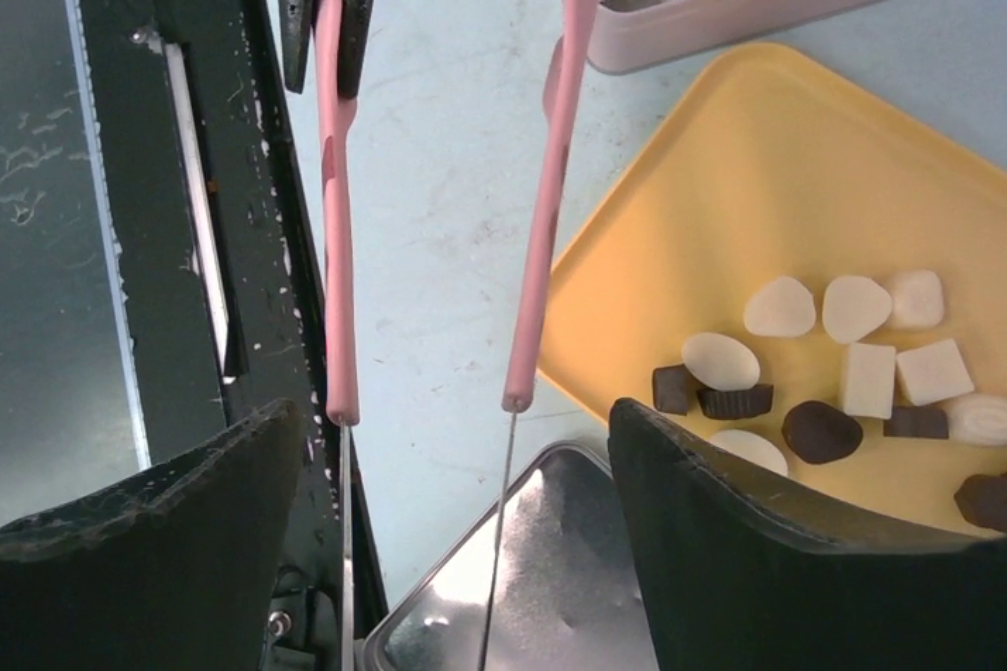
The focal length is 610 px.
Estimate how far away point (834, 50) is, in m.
0.331
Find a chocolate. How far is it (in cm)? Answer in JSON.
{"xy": [821, 430], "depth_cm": 30.1}
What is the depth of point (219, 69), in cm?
40.4
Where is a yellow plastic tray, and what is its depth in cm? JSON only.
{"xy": [787, 179], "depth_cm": 32.9}
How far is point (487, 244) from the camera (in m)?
0.362
